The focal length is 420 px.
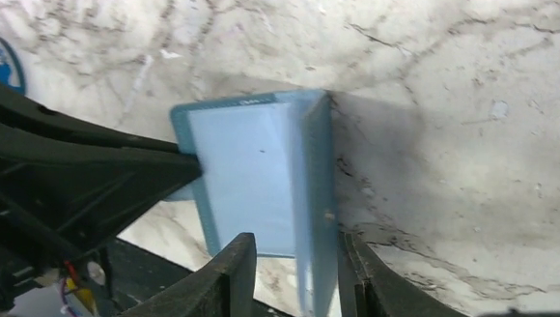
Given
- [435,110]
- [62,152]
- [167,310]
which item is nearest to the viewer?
[167,310]

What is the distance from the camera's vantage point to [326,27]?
8.38 inches

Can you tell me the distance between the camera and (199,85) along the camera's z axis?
0.282 meters

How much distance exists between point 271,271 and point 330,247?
0.247 feet

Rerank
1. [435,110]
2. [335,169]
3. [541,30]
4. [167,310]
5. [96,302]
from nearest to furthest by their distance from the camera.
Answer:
1. [167,310]
2. [541,30]
3. [435,110]
4. [335,169]
5. [96,302]

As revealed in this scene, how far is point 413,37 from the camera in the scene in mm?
187

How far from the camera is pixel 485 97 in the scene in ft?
0.573

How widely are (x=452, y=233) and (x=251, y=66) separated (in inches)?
5.73

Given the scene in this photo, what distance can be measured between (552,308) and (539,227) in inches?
1.65

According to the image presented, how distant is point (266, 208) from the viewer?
0.816ft

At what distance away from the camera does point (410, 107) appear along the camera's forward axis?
197 mm

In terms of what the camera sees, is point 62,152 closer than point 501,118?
No

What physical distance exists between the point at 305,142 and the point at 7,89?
0.152m

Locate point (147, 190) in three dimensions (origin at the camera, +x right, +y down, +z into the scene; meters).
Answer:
(-0.073, 0.018, 0.240)

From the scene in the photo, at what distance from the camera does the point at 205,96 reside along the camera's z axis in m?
0.282

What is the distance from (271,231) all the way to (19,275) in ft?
0.433

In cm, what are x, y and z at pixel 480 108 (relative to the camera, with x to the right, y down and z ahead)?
(8.8, -2.2, 17.7)

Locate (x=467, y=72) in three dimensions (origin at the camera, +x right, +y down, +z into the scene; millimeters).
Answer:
(81, -37, 177)

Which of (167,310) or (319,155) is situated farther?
(319,155)

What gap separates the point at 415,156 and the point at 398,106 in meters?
0.026

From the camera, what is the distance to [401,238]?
8.68 inches

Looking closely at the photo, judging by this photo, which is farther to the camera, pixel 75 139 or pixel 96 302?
pixel 96 302

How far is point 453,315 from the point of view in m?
0.073
